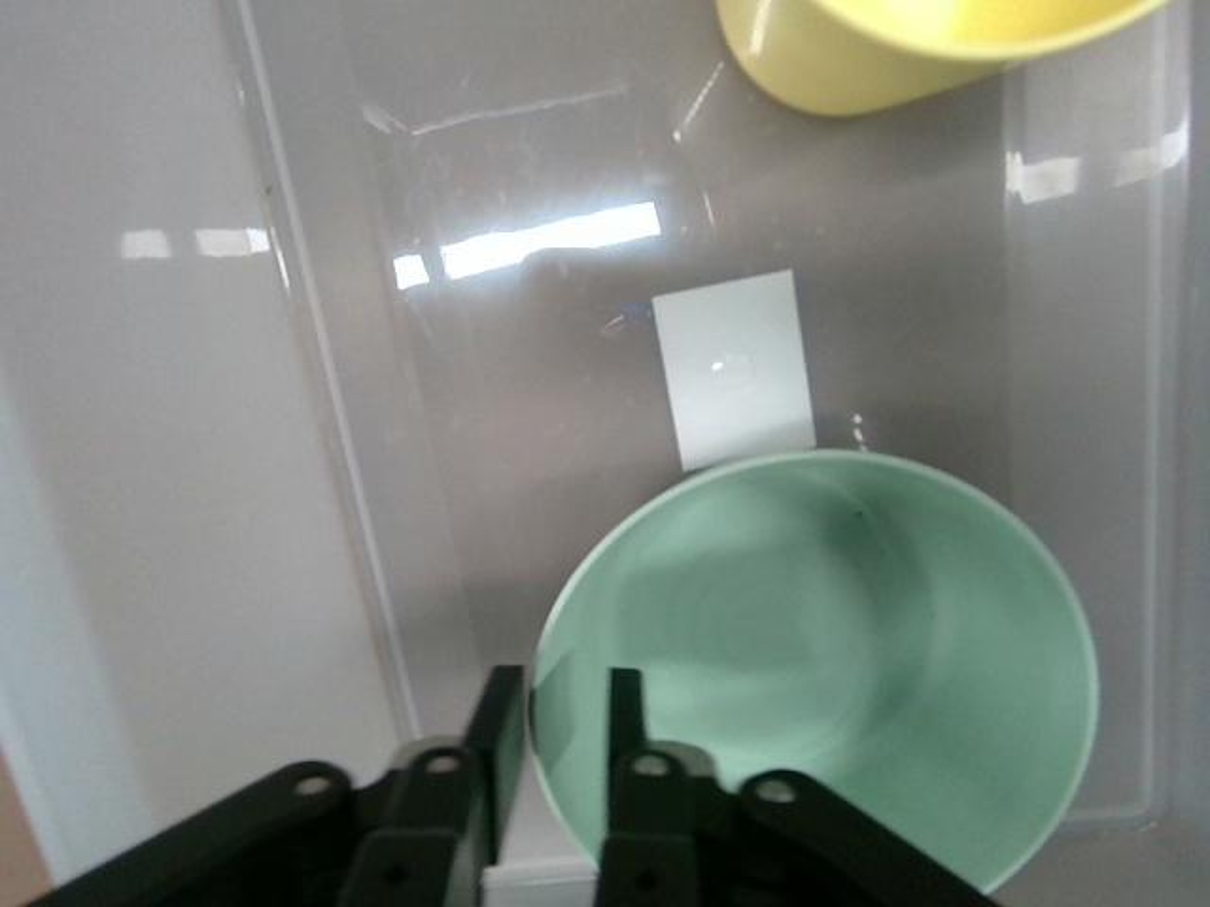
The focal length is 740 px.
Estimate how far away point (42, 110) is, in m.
0.180
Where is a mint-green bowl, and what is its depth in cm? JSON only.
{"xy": [830, 662], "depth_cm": 20.4}
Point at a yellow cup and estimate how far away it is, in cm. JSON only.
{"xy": [908, 50], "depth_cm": 9.3}
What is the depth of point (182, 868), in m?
0.092
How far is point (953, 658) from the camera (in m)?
0.192
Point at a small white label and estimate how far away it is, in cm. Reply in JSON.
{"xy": [734, 369], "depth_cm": 18.8}
